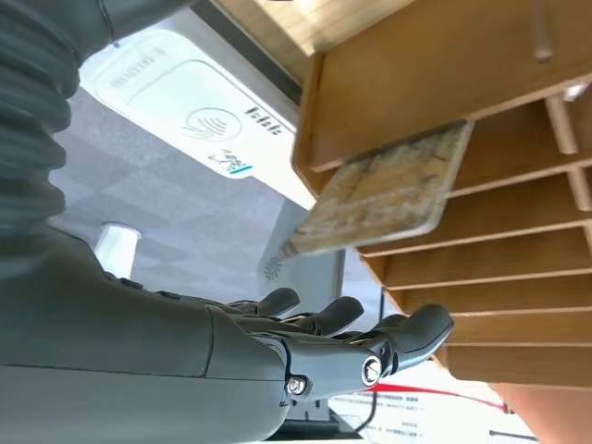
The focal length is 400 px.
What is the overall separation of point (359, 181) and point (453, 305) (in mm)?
102

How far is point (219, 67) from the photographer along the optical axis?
18.3 cm

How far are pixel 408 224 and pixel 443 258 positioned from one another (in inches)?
4.12

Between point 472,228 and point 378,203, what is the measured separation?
0.066 m

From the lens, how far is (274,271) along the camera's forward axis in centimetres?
141.8

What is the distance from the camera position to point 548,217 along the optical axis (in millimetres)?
140

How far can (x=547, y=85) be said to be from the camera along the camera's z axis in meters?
0.111

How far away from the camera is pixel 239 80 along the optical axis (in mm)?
190

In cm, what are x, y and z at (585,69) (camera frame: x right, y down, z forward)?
(8.1, -4.3, 10.5)

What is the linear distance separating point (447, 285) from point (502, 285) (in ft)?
0.092

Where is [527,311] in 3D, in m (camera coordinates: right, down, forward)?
(0.108, 0.042, 0.176)

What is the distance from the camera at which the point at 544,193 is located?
0.476 ft

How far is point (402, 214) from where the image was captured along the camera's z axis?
0.103 meters

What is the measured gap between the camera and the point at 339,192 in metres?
0.142

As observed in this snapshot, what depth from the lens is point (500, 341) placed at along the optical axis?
197 millimetres

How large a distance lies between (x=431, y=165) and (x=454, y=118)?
2.5 cm

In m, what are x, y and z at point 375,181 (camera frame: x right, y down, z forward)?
(0.026, -0.013, 0.130)

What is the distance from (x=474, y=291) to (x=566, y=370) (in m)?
0.066

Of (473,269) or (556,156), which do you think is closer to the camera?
(556,156)

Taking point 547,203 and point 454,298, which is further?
point 454,298
